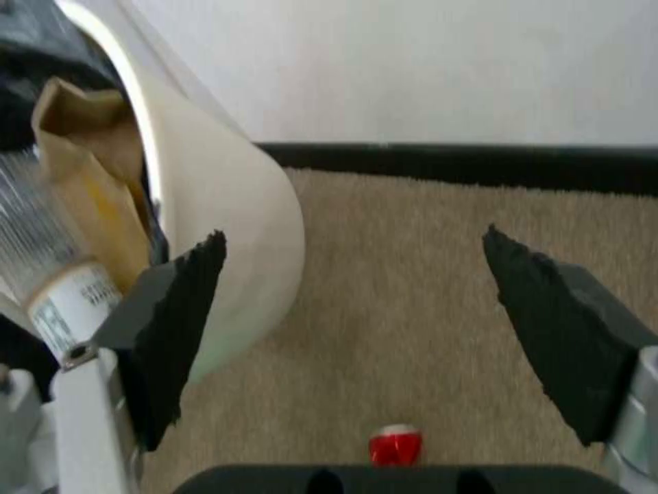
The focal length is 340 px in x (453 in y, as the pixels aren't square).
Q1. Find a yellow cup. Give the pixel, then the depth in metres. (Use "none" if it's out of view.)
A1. none

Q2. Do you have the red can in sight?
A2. Yes.

